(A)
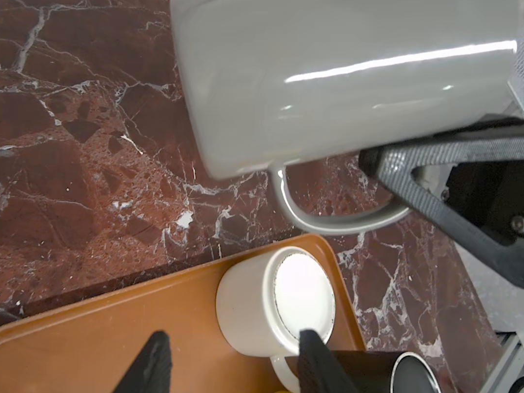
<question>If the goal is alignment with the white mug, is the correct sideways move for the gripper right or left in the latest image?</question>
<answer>right</answer>
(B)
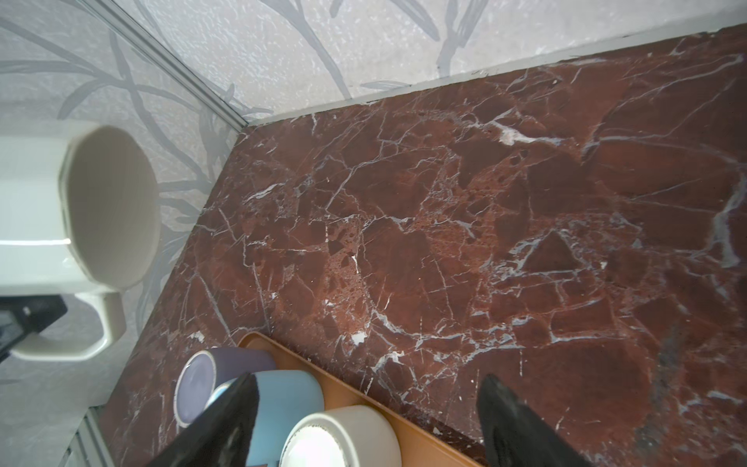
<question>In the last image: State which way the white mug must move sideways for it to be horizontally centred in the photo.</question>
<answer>right</answer>
